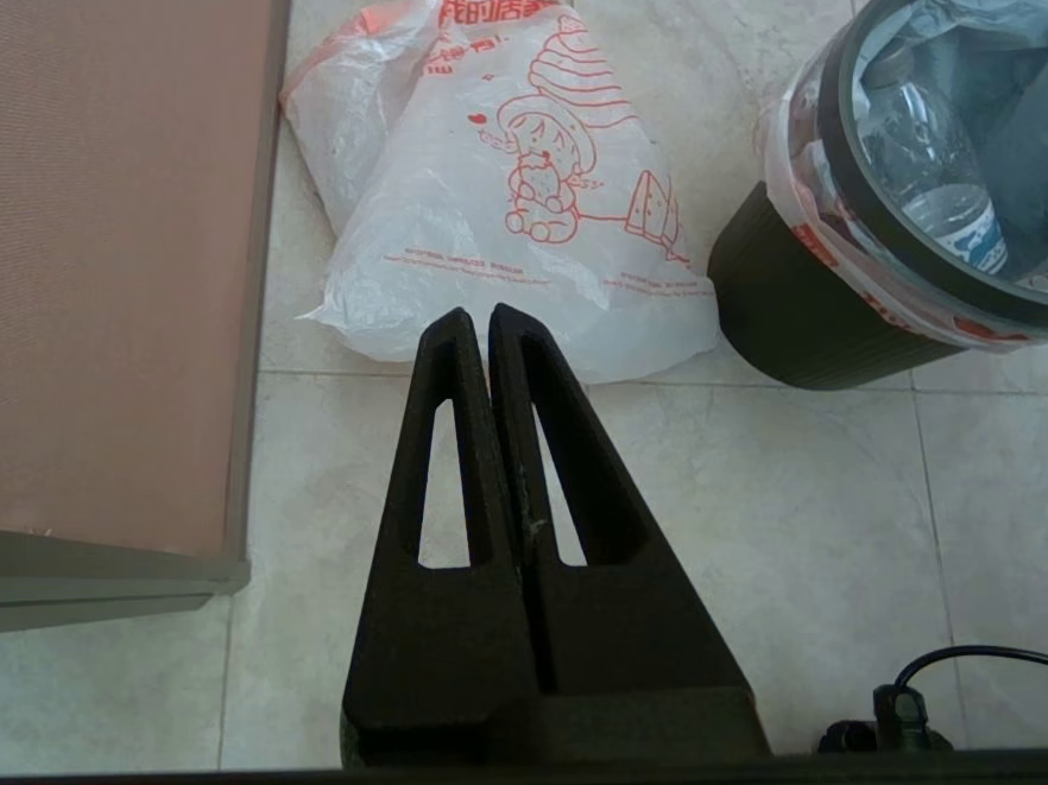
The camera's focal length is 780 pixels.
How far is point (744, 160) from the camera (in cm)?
80.4
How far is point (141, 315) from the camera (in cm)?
41.1
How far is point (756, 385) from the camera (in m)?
0.716
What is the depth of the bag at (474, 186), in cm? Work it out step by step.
True span ≈ 30.7 cm
Opposite edges: (324, 201), (666, 167)
Apparent span = √((666 - 324)² + (201 - 167)²) = 344 px
Distance from the camera = focal length · true span / apparent span = 780 · 30.7 / 344 = 69.6 cm
